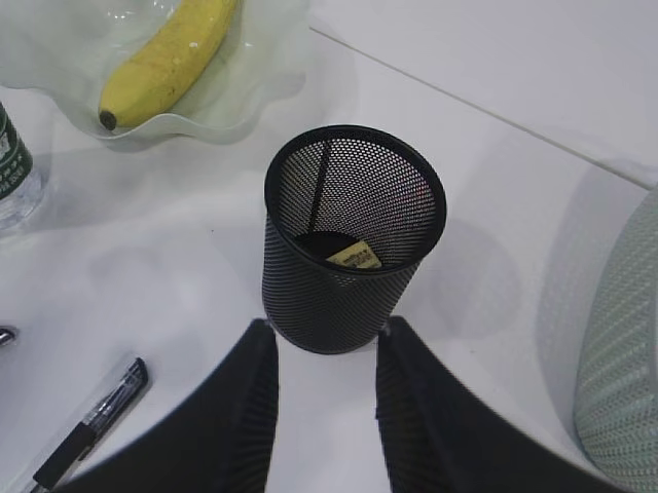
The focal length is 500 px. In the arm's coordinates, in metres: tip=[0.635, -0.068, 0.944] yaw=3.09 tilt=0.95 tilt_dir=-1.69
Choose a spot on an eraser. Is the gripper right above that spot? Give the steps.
Eraser: pixel (357, 256)
Where the gripper would land: (290, 432)
Offset right in the image ≈ 0.038 m
Offset up in the image ≈ 0.098 m
Image right, in the arm's axes = (cos(yaw), sin(yaw)) = (cos(3.09), sin(3.09)) = (-0.999, 0.052)
Image up, in the arm's axes = (-sin(yaw), cos(yaw)) = (-0.052, -0.999)
Move = offset right × image right + offset up × image up = 0.038 × (-0.999, 0.052) + 0.098 × (-0.052, -0.999) = (-0.043, -0.096) m
New position = tip + move = (0.635, -0.068) + (-0.043, -0.096) = (0.592, -0.164) m
Length of the move = √((-0.043)² + (-0.096)²) = 0.105 m
Lined up (within 0.02 m)? 0.105 ≥ 0.02, so no
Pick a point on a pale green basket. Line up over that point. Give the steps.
Pale green basket: pixel (627, 371)
Where the gripper would land: (290, 432)
Offset right in the image ≈ 0.149 m
Offset up in the image ≈ 0.017 m
Image right, in the arm's axes = (cos(yaw), sin(yaw)) = (cos(3.09), sin(3.09)) = (-0.999, 0.052)
Image up, in the arm's axes = (-sin(yaw), cos(yaw)) = (-0.052, -0.999)
Move = offset right × image right + offset up × image up = 0.149 × (-0.999, 0.052) + 0.017 × (-0.052, -0.999) = (-0.150, -0.009) m
New position = tip + move = (0.635, -0.068) + (-0.150, -0.009) = (0.485, -0.077) m
Length of the move = √((-0.150)² + (-0.009)²) = 0.150 m
Lined up to begin with (within 0.02 m)? 0.150 ≥ 0.02, so no
